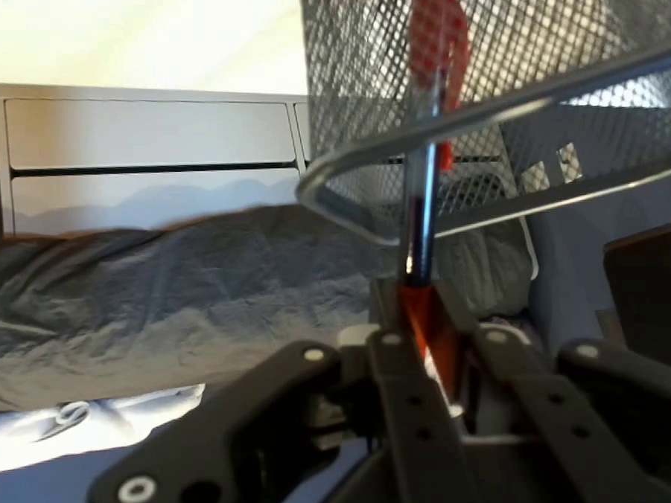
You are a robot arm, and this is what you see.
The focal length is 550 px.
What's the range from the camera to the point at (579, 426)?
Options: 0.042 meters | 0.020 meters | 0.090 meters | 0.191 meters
0.090 meters
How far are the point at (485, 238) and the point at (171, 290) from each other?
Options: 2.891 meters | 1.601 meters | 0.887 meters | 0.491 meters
0.887 meters
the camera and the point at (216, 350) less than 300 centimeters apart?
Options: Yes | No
Yes
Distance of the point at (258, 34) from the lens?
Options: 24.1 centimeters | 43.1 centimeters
24.1 centimeters
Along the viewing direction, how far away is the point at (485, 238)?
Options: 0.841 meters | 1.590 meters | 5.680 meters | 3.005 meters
1.590 meters
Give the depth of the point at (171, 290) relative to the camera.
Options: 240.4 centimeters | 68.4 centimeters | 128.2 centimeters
128.2 centimeters
